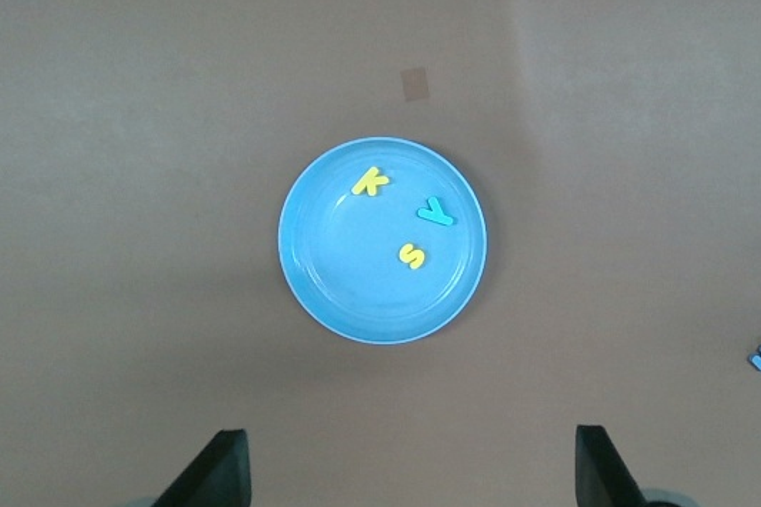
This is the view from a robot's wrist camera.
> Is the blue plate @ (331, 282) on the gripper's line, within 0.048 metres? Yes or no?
No
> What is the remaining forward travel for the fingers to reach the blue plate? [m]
Looks like 0.381 metres.
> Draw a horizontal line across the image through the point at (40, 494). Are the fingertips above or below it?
In the image, the fingertips are above the point at (40, 494).
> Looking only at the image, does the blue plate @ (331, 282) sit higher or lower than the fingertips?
In the image, the blue plate @ (331, 282) appears higher than the fingertips.
